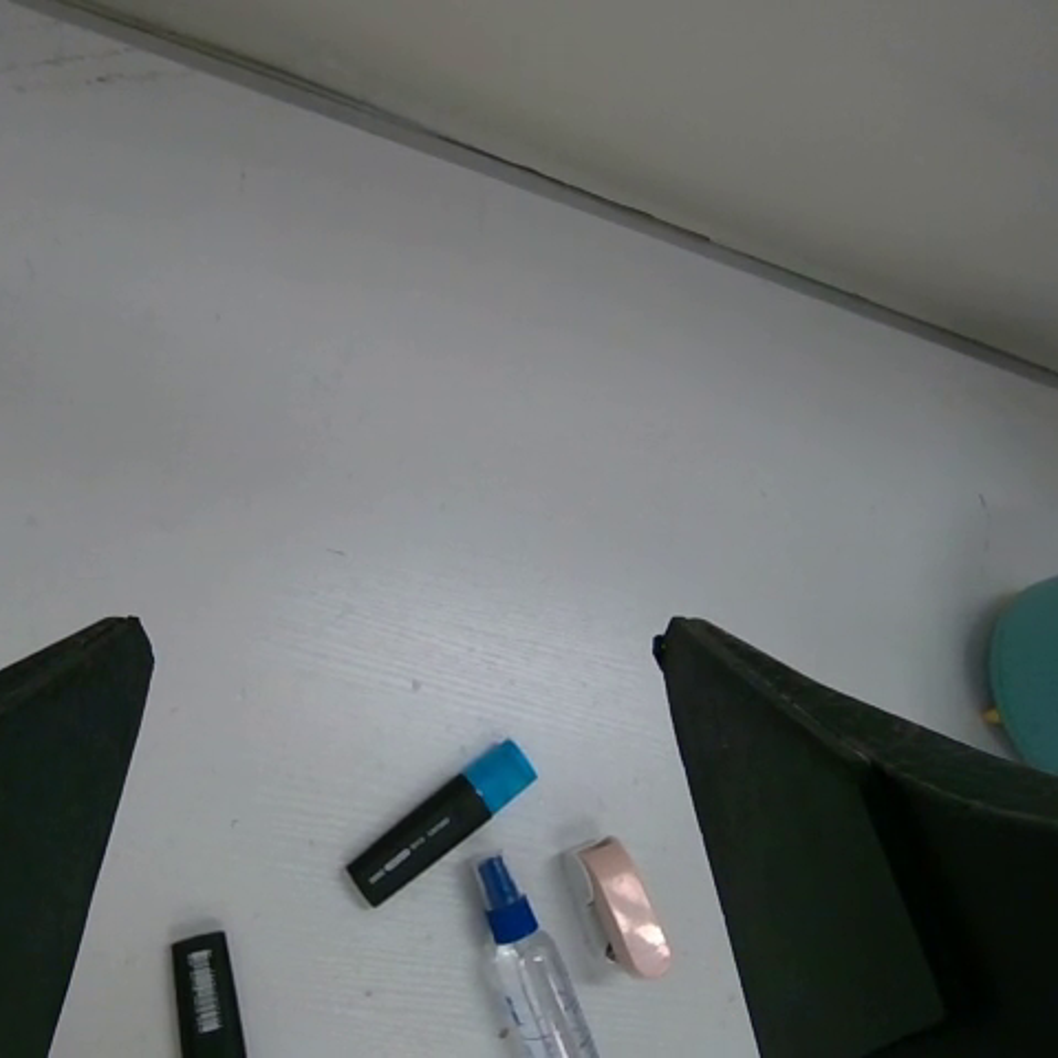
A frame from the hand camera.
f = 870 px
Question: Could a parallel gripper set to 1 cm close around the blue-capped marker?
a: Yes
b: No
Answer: b

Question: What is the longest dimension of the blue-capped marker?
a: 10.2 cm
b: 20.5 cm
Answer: a

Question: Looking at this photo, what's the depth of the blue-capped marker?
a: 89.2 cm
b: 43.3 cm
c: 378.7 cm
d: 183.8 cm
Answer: b

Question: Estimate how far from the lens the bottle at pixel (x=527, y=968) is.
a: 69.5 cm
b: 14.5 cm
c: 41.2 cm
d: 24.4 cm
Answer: c

